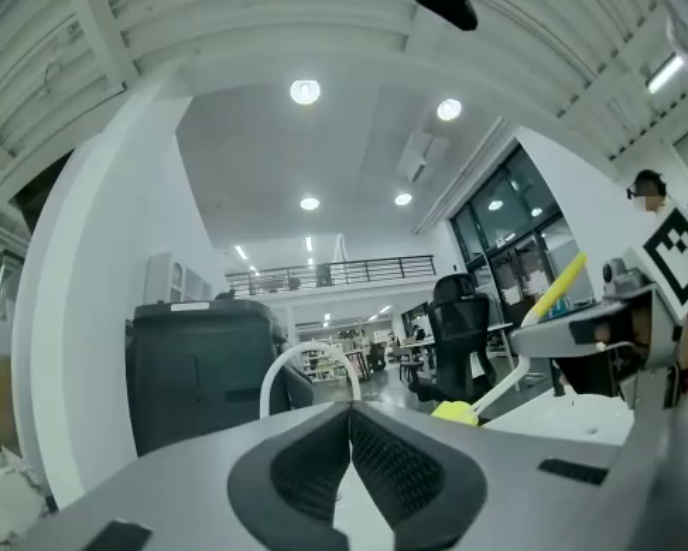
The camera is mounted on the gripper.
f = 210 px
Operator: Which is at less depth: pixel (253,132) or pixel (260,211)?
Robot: Pixel (253,132) is the nearer one.
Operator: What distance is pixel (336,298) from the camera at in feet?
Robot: It's 21.5 feet away.
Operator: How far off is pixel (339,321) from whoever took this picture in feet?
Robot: 21.1 feet from the camera.
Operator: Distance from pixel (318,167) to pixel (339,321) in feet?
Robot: I get 14.5 feet.
